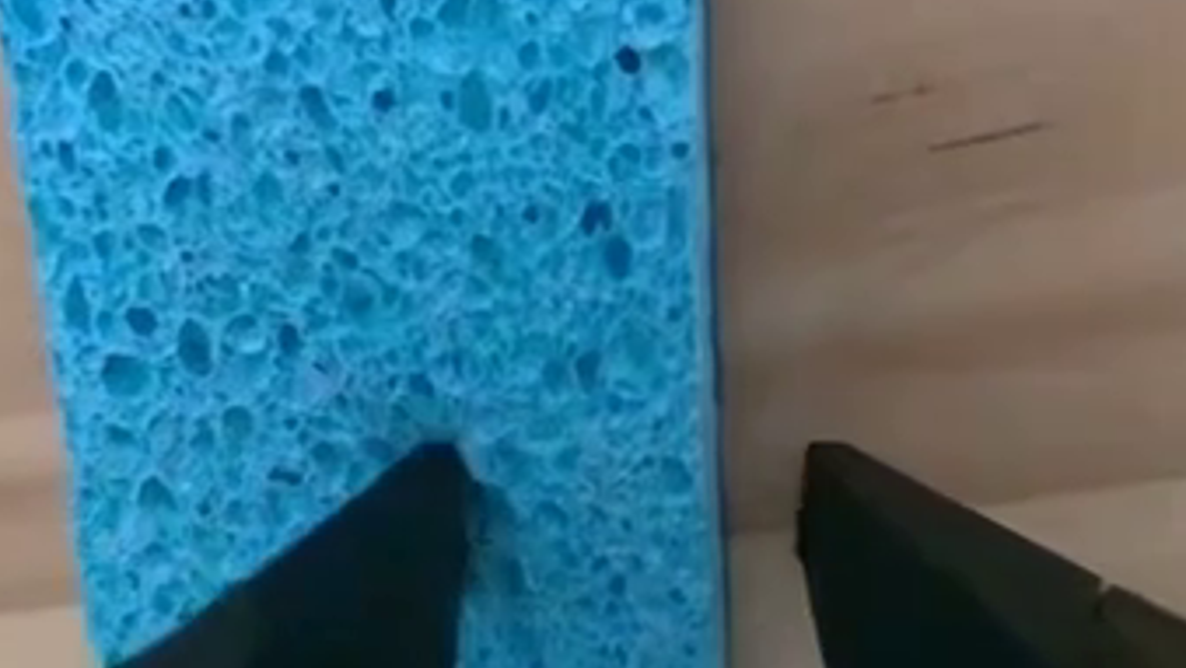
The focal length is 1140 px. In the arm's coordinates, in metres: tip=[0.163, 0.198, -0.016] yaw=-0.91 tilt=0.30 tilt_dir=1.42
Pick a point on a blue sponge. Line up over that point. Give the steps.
Blue sponge: at (355, 40)
Spot straight below the gripper: (642, 505)
Offset right in the picture: about -0.021 m
Offset up in the picture: about 0.043 m
Picture right, in the arm's axes = (cos(yaw), sin(yaw)) = (cos(-0.91), sin(-0.91)) = (0.614, -0.790)
Picture up, in the arm's axes = (-sin(yaw), cos(yaw)) = (0.790, 0.614)
Move = offset right * picture right + offset up * picture up = -0.021 * (0.614, -0.790) + 0.043 * (0.790, 0.614) = (0.021, 0.043) m
Goal = tip + move = (0.163, 0.198) + (0.021, 0.043) = (0.184, 0.241) m
Length of the move = sqrt(0.021^2 + 0.043^2) = 0.048 m
Already lined up (within 0.02 m)? 0.048 >= 0.02, so no
